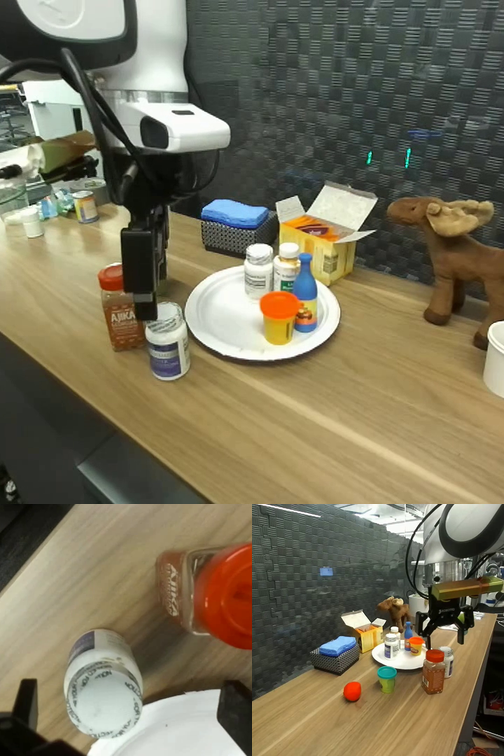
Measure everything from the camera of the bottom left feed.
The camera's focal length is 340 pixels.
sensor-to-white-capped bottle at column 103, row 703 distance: 17.3 cm
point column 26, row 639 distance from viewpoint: 24.7 cm
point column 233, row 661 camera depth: 26.5 cm
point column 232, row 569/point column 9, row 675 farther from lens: point column 9, row 675
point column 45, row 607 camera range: 24.4 cm
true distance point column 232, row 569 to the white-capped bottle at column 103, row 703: 8.5 cm
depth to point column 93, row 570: 24.1 cm
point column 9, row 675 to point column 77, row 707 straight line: 10.2 cm
